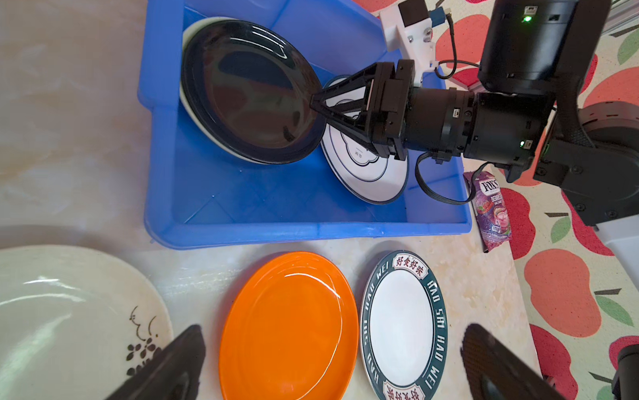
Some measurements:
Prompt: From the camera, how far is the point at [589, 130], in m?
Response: Roughly 0.170 m from the viewpoint.

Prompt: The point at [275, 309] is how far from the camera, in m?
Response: It's roughly 0.268 m from the lens.

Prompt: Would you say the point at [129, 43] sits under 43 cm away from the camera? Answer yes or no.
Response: Yes.

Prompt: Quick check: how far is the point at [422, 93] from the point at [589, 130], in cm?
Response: About 11.9 cm apart.

